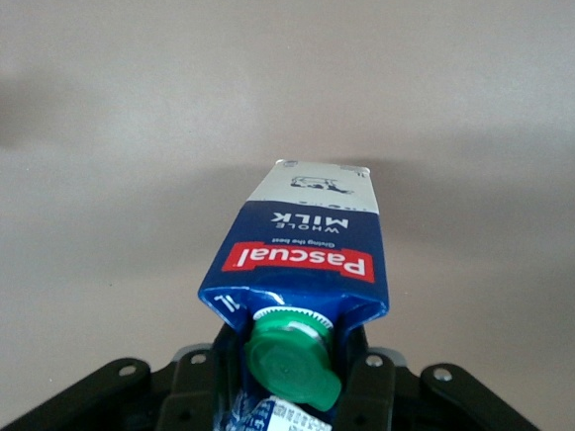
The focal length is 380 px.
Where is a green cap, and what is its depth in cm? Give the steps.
Pixel: (287, 347)
Endpoints: (250, 337), (332, 372)
Apparent span = sqrt((332 - 250)**2 + (372 - 337)**2) = 89 px
True span ~ 3.0 cm
Distance = focal length * true span / apparent span = 380 * 3.0 / 89 = 12.8 cm
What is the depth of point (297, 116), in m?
0.42
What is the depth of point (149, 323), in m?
0.46
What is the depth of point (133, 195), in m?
0.44
